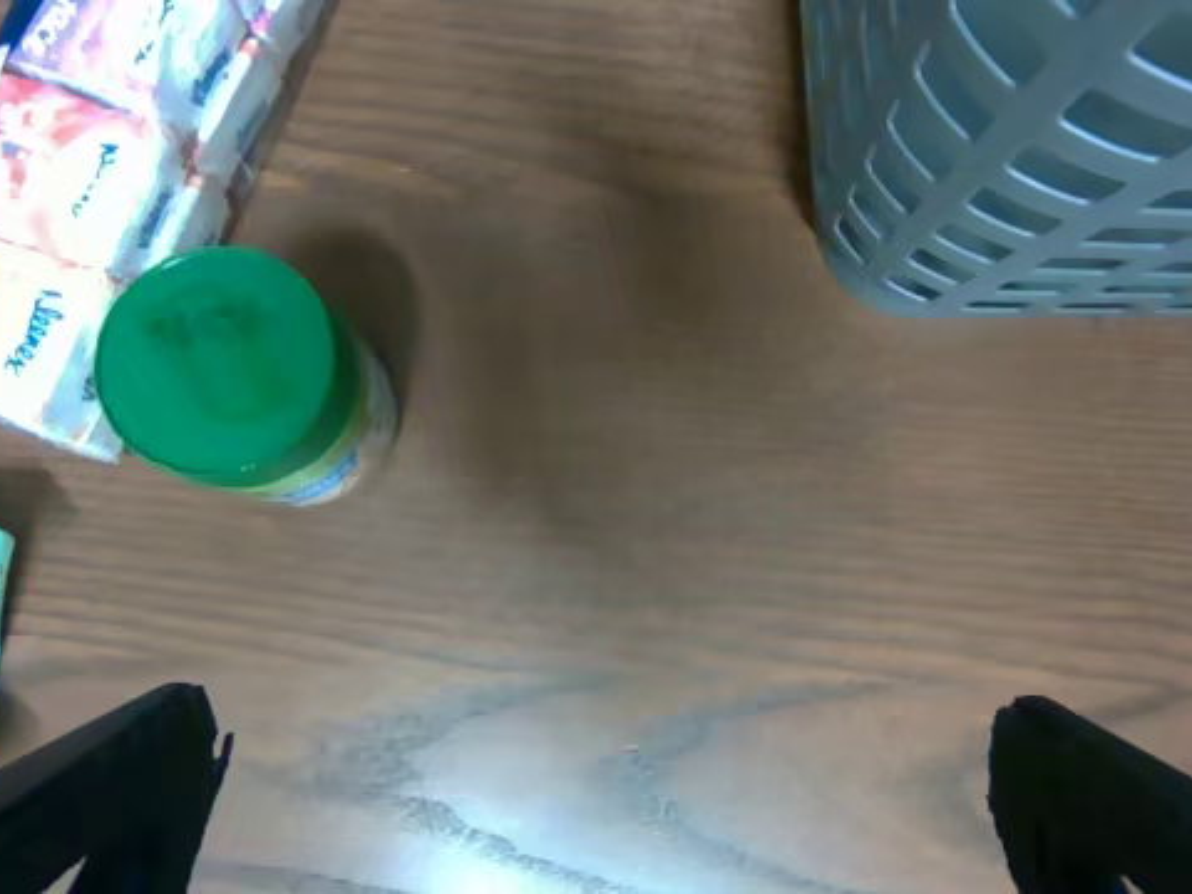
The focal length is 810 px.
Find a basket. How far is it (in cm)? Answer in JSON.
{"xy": [1098, 157], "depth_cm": 15.8}
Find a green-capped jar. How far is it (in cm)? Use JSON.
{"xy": [242, 383], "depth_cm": 22.2}
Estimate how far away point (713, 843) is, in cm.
28.4
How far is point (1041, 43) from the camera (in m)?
0.140
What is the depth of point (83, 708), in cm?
28.3
